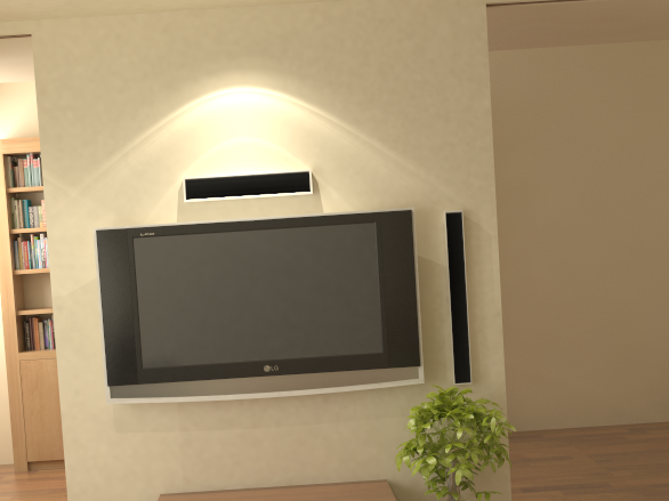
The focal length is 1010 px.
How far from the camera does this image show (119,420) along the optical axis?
4.40m

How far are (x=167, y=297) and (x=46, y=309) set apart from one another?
10.9 ft

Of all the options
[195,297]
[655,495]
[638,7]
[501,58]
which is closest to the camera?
[195,297]

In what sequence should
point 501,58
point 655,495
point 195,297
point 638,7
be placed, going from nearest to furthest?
point 195,297 < point 638,7 < point 655,495 < point 501,58

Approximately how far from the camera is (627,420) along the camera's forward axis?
7863 millimetres

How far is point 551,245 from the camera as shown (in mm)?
7808

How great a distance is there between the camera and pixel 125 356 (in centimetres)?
429

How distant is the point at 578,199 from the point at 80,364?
15.1ft

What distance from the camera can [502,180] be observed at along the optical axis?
778 centimetres

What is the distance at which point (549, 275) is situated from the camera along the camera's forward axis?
7.81 meters

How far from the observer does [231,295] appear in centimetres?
431

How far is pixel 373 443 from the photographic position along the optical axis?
4474 mm

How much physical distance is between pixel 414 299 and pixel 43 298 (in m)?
4.10

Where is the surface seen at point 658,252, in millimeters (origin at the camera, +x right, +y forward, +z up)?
(2453, 7860, -22)

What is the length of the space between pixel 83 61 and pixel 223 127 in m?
0.67

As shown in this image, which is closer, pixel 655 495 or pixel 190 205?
pixel 190 205

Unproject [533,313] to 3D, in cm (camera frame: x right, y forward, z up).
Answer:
(151, 781, -48)

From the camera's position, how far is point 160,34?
4398 mm

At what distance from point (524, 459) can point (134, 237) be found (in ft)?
12.0

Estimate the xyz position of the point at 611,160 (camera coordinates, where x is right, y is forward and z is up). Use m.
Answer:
(2.09, 7.83, 0.68)

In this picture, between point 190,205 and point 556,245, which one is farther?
point 556,245

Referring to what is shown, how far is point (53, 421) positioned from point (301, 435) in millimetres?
3454

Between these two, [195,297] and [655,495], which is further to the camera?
[655,495]
